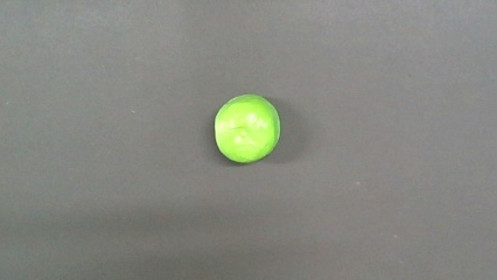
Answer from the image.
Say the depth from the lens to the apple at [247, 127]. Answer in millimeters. 491
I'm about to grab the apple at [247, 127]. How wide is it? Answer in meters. 0.074
